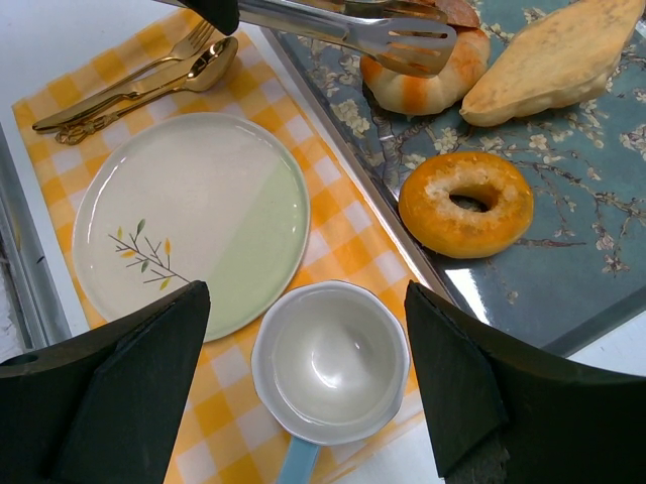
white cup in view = Y
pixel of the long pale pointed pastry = (550, 61)
